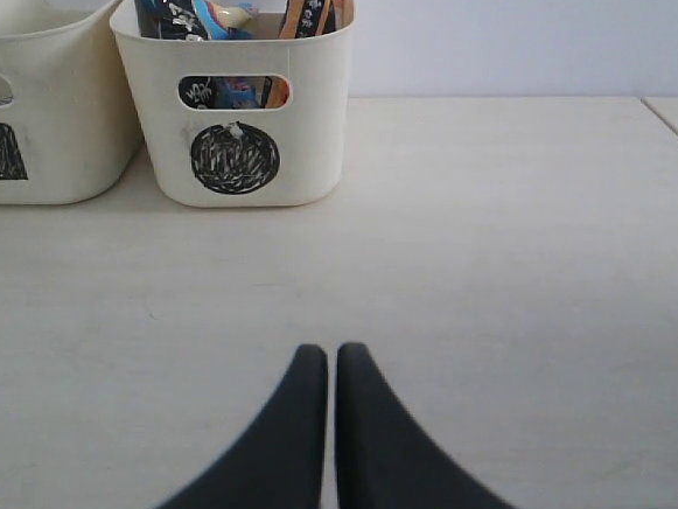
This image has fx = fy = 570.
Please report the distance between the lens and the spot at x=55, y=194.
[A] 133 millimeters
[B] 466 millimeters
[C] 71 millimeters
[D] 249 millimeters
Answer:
B
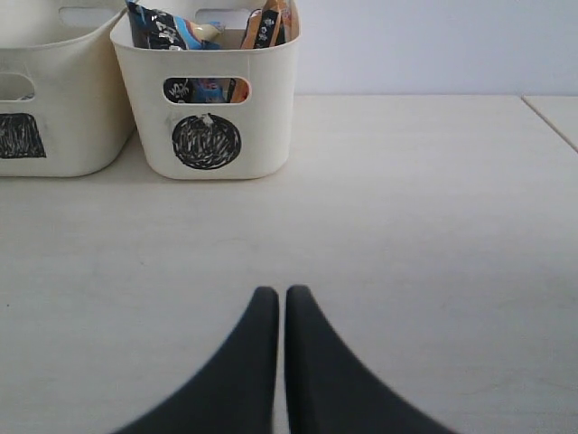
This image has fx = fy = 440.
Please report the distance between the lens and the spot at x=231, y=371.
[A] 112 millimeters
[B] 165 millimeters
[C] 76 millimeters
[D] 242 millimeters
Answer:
C
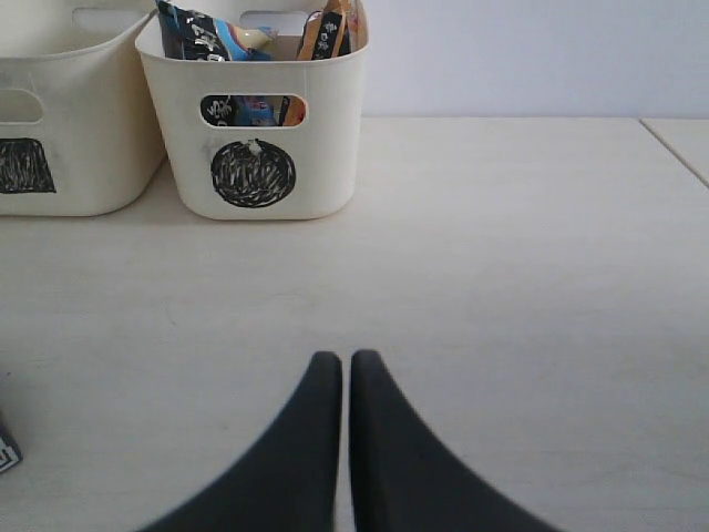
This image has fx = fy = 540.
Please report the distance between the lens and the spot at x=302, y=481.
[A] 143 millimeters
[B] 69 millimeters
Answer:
B
